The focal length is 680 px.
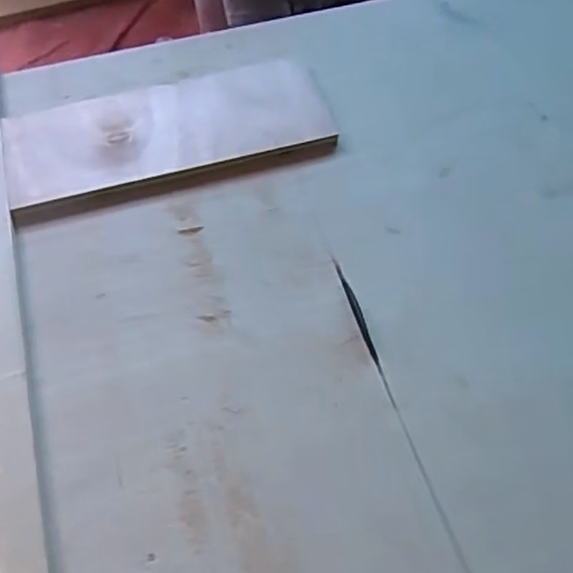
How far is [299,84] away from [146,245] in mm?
357

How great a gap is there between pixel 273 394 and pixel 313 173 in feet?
1.137

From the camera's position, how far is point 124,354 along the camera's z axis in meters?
0.833

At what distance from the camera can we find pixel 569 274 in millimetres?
855

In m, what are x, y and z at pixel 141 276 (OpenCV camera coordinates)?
(-0.190, -0.013, 0.888)

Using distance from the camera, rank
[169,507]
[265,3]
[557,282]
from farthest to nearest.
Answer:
[265,3]
[557,282]
[169,507]

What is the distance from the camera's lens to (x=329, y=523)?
2.367ft

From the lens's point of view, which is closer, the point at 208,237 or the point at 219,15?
the point at 208,237

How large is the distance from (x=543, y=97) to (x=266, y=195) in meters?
0.467

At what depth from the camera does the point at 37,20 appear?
229.9 centimetres

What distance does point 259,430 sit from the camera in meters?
0.778

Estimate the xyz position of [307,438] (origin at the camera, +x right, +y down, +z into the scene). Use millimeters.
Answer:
(24, 170, 767)

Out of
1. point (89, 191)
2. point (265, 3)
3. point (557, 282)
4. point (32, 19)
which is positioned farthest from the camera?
point (32, 19)

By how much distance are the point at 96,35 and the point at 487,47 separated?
1.523m

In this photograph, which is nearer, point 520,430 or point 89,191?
point 520,430

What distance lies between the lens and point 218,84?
3.420ft

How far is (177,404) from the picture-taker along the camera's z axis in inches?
31.46

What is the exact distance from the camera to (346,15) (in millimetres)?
1160

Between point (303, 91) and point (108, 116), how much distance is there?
297 millimetres

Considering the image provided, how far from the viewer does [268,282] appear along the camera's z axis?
0.899 meters

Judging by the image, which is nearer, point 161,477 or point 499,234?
point 161,477

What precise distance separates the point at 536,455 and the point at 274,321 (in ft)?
1.120

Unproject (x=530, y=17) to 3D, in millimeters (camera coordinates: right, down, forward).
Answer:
(411, -454, 1143)
